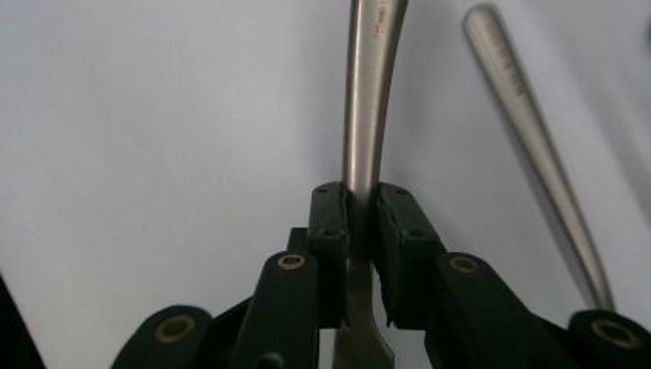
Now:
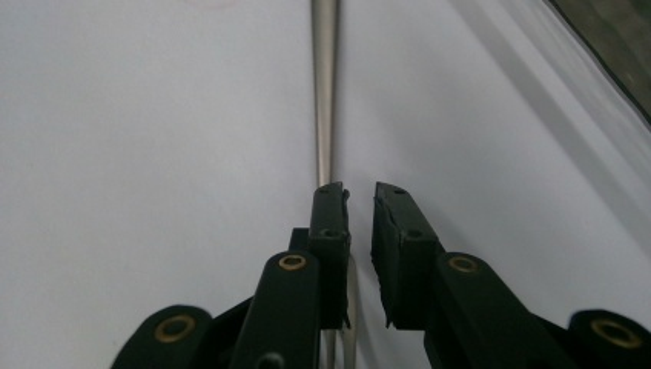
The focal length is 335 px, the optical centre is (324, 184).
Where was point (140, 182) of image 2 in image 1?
[240, 264]
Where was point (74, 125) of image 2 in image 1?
[178, 195]
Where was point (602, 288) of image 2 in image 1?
out of view
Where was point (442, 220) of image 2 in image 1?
hidden
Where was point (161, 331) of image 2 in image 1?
on the gripper
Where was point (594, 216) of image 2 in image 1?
out of view
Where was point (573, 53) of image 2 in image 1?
out of view
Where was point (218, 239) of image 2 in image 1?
hidden
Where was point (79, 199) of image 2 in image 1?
[177, 271]
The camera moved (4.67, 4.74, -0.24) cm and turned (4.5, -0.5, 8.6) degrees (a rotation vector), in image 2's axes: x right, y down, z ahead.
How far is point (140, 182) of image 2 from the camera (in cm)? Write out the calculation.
Match in image 1: (240, 264)
Lens distortion: small
Corrected for the turn = (240, 264) rotated by (-4.5, 0.5, -8.6) degrees = (256, 304)
Parallax in y = 304 − 182 = 122 px
Pixels from centre = 304 − 184 = 120 px
Depth = (focal length × move down − pixels from centre × move ahead) ÷ parallax = (335 × 4.74 − 120 × (-0.24)) ÷ 122 = (1587.9 − (-28.8)) ÷ 122 = 1616.7 ÷ 122 = 13.3 cm
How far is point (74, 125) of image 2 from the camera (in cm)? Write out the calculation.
Match in image 1: (178, 195)
Lens distortion: small
Corrected for the turn = (178, 195) rotated by (-4.5, 0.5, -8.6) degrees = (186, 243)
Parallax in y = 243 − 125 = 118 px
Pixels from centre = 243 − 184 = 59 px
Depth = (focal length × move down − pixels from centre × move ahead) ÷ parallax = (335 × 4.74 − 59 × (-0.24)) ÷ 118 = (1587.9 − (-14.16)) ÷ 118 = 1602.06 ÷ 118 = 13.6 cm
